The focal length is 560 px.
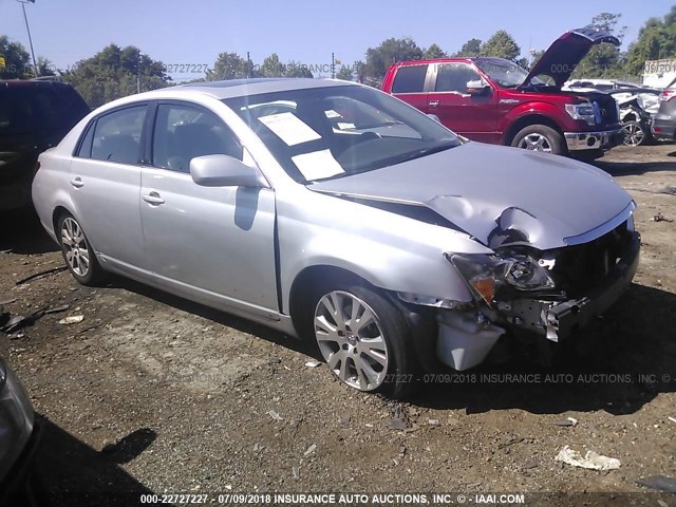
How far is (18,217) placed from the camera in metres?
7.41

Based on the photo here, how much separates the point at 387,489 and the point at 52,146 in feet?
19.0

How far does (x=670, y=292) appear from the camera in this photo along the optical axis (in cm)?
417

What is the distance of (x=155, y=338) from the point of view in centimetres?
403

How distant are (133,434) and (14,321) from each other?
82.2 inches

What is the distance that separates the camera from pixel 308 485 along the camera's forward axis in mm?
2545

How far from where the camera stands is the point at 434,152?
12.5ft

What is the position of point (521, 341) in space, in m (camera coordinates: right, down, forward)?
(0.90, 0.43, 2.75)

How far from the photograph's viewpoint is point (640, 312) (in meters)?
3.86

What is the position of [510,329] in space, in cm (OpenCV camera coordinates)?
(84, 37, 272)

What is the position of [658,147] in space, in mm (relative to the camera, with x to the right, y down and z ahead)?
(6957, -2304, 12227)

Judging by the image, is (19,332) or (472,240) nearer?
(472,240)

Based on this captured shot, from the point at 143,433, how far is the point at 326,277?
4.20 feet

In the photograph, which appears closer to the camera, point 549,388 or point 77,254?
point 549,388

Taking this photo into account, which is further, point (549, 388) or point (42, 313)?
point (42, 313)

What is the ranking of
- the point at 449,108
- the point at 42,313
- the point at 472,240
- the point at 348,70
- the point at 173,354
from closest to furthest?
the point at 472,240 → the point at 173,354 → the point at 42,313 → the point at 449,108 → the point at 348,70

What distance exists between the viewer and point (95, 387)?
11.4 ft

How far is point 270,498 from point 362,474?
0.43 meters

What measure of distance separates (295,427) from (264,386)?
0.45m

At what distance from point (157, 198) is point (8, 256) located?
3322mm

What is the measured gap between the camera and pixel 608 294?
9.61ft

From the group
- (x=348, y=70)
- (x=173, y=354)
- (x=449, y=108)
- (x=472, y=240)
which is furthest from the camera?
(x=348, y=70)

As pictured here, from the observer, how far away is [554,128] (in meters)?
8.74
